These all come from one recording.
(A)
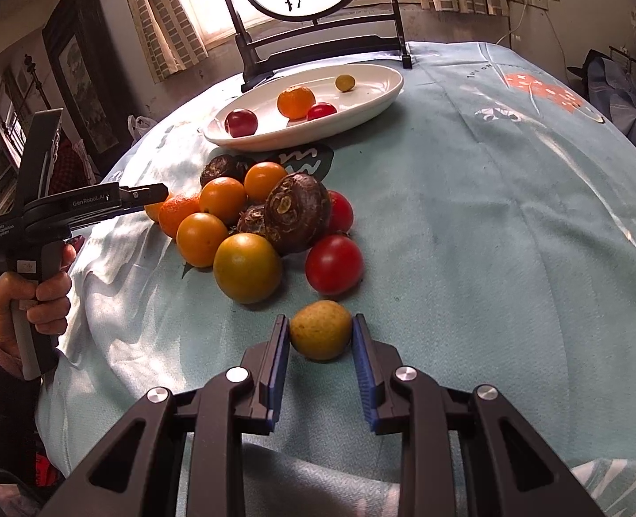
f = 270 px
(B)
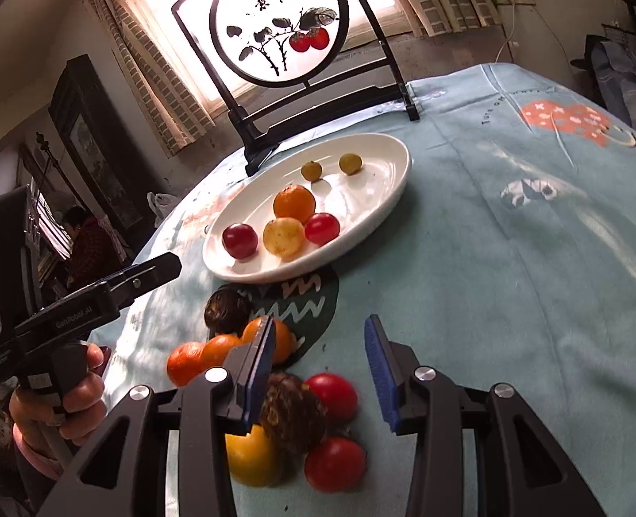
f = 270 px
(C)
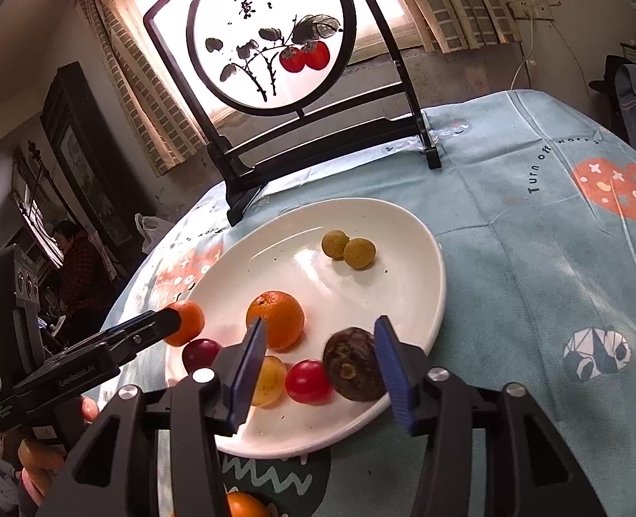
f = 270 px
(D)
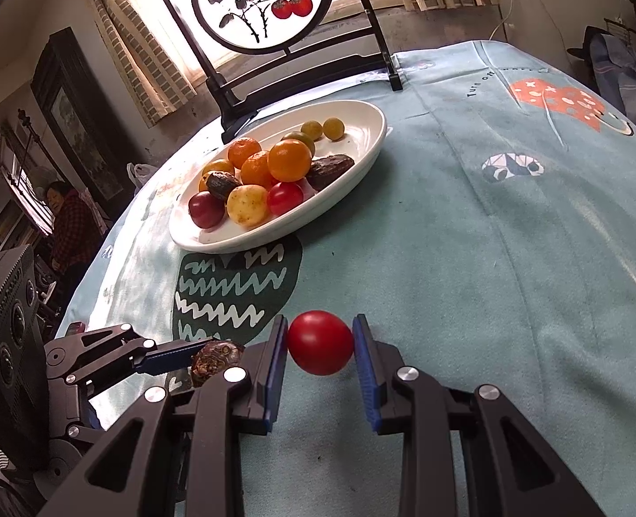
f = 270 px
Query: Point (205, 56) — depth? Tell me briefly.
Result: 419 mm, roughly.
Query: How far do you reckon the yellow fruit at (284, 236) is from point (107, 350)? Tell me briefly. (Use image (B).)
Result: Straight line: 362 mm.
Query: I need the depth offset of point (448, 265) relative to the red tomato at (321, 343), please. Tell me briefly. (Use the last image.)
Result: Around 35 mm, I think.
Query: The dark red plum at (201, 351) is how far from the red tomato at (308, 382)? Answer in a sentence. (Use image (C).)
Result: They're about 98 mm apart.
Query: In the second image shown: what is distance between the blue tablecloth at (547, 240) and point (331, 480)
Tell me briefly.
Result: Approximately 191 mm.
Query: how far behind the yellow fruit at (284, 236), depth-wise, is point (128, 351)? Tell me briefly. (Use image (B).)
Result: Approximately 57 mm.
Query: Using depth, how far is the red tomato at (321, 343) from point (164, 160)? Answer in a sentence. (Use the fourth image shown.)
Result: The distance is about 1739 mm.
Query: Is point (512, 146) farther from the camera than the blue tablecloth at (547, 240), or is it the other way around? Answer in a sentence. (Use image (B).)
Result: I think point (512, 146).
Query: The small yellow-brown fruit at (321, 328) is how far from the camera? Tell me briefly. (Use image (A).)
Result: Somewhere near 112 mm.
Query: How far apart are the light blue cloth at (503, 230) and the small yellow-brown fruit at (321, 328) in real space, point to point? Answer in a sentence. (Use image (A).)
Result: The distance is about 122 mm.
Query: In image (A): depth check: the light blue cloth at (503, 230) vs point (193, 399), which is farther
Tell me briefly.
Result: The light blue cloth at (503, 230), by depth.
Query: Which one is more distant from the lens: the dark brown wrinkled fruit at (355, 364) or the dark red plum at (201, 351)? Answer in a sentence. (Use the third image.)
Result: The farther one is the dark red plum.
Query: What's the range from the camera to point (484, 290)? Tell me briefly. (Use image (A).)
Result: 119 mm.
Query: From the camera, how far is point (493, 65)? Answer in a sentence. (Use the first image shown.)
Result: Point (493, 65) sits about 314 mm away.
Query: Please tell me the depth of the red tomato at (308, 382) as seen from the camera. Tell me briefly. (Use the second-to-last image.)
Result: Looks like 152 mm.
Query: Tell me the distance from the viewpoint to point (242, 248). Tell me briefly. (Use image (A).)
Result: Somewhere near 140 mm.
